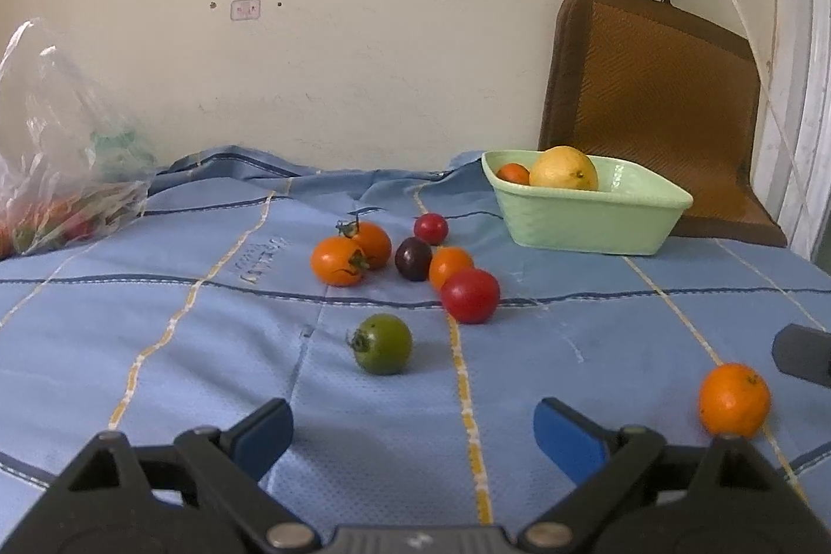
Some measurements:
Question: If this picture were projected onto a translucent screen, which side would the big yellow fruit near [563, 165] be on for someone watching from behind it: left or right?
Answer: left

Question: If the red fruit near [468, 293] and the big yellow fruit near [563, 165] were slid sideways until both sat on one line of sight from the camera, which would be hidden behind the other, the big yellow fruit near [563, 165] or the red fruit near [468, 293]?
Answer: the big yellow fruit

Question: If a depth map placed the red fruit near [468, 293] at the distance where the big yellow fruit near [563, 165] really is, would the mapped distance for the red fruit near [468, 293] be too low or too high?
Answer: too high

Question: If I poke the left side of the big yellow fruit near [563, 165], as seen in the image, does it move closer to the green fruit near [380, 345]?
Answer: no

